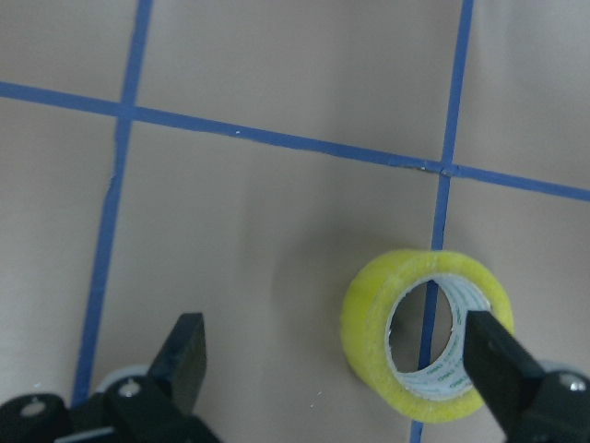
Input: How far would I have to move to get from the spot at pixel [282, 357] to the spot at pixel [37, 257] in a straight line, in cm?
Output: Estimated: 17 cm.
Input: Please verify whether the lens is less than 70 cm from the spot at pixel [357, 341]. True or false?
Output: True.
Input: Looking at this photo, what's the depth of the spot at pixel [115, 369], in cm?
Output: 28 cm, roughly.
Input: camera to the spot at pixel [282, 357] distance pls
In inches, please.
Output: Maybe 12 in.
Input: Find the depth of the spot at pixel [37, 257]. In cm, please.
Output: Its depth is about 27 cm.
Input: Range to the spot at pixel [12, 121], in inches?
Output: Looks like 11 in.
